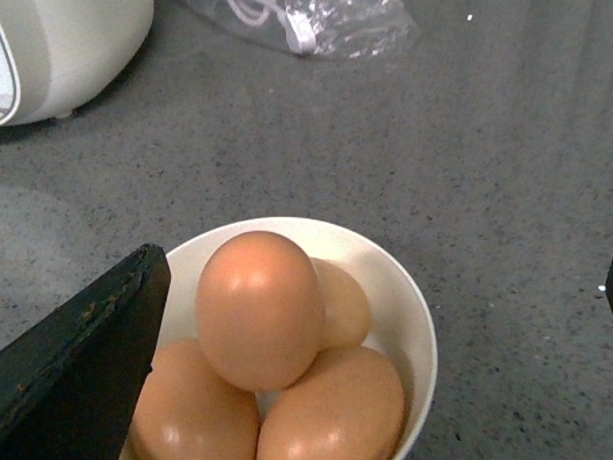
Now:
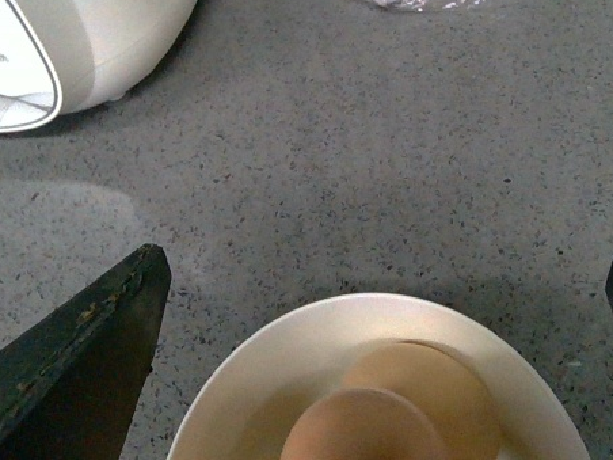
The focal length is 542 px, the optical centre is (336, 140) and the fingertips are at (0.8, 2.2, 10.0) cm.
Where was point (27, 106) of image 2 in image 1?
out of view
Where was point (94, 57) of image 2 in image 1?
[52, 70]
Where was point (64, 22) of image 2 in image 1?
[31, 36]
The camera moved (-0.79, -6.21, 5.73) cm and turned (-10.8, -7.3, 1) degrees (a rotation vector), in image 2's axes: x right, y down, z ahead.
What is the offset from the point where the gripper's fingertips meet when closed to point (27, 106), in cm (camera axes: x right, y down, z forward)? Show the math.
Same point in image 1: out of view, so can't triangulate
Depth ~ 28.5 cm
Right of the camera ~ -16.4 cm
Down from the camera ~ -1.8 cm
From the fingertips = (right, down, depth) - fingertips = (-16.4, -1.8, 28.5) - (0.8, 2.2, 10.0) = (-17.2, -4.0, 18.5) cm
Is that point where the fingertips would close? no
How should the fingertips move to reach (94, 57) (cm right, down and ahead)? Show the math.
Same point in image 1: (52, 70)
Lens distortion: small
Without the rotation = (52, 70) rotated by (10.8, 7.3, -1) degrees = (124, -26)
Parallax in y = -26 - 57 = -83 px
Pixels from centre = -26 - 140 = -166 px
Depth = (focal length * move down - pixels from centre * move ahead) / parallax = (542 * (-6.21) - (-166) * 5.73) / (-83) = (-3365.82 - (-951.18)) / (-83) = -2414.64 / (-83) = 29.1 cm
Right of the camera = (x - centre x) * depth / focal length = (94 - 336) * 29.1 / 542 = -13.0 cm
Down from the camera = (y - centre y) * depth / focal length = (57 - 140) * 29.1 / 542 = -4.5 cm
From the fingertips = (right, down, depth) - fingertips = (-13.0, -4.5, 29.1) - (0.8, 2.2, 10.0) = (-13.8, -6.7, 19.1) cm
Is that point where the fingertips would close? no
